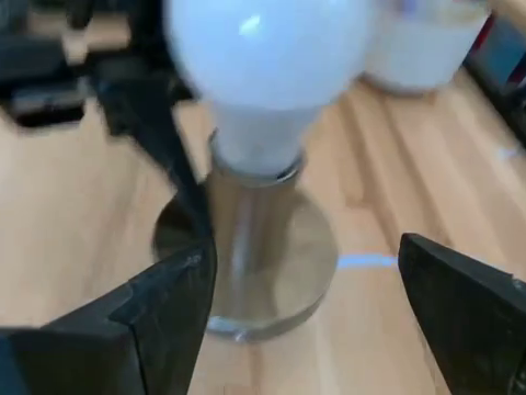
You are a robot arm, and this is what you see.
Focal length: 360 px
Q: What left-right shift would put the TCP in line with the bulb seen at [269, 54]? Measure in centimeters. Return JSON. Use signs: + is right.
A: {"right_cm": -1.2}
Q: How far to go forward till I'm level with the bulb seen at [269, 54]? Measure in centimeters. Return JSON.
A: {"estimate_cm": 1.4}
